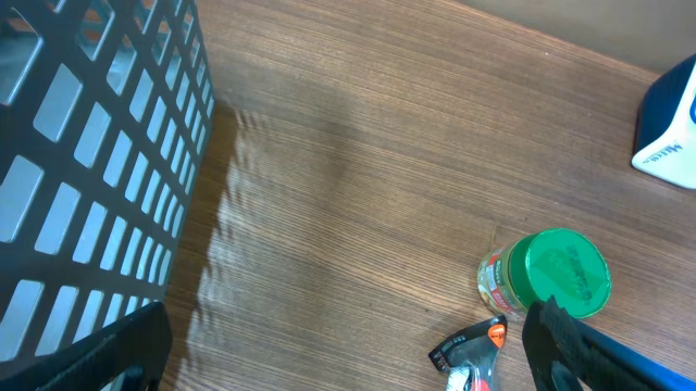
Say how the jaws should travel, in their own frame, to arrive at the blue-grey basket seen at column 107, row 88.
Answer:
Left by 4.1 in, then up by 1.9 in, then forward by 3.3 in.
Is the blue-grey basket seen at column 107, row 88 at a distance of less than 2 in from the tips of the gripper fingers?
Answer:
No.
